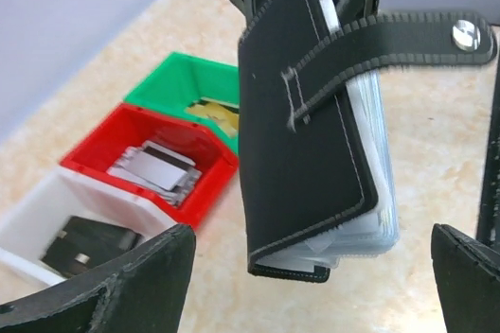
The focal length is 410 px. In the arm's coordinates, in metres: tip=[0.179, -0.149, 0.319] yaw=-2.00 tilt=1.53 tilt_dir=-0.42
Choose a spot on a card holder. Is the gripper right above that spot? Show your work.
Card holder: at (309, 189)
Where the gripper would land: (311, 235)
Offset right in the picture ~ 0.000 m
Offset up in the picture ~ 0.011 m
Picture right, in the arm's axes = (cos(yaw), sin(yaw)) = (cos(-2.00), sin(-2.00)) = (-0.416, -0.909)
Picture up, in the arm's axes = (-sin(yaw), cos(yaw)) = (0.909, -0.416)
Move = offset right * picture right + offset up * picture up = 0.000 * (-0.416, -0.909) + 0.011 * (0.909, -0.416) = (0.010, -0.005) m
Target = tip + move = (0.179, -0.149) + (0.010, -0.005) = (0.189, -0.154) m
Length of the move = sqrt(0.010**2 + (-0.005)**2) = 0.011 m
Lined up (within 0.02 m)? 0.011 < 0.02, so yes
